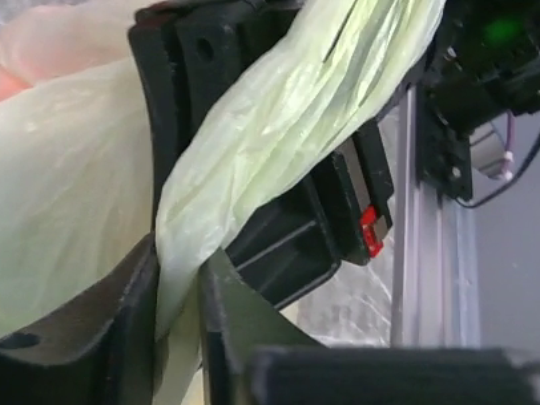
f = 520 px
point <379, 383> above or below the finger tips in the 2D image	below
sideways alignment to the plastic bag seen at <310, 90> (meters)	0.032 to the right
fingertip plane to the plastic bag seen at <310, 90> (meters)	0.019
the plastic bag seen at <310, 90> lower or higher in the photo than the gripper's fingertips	higher
